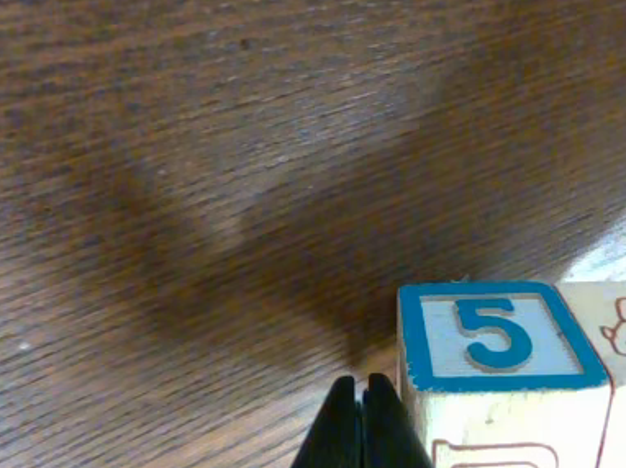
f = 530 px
the pale block at (503, 378) distance (gripper tips) = 2.9 cm
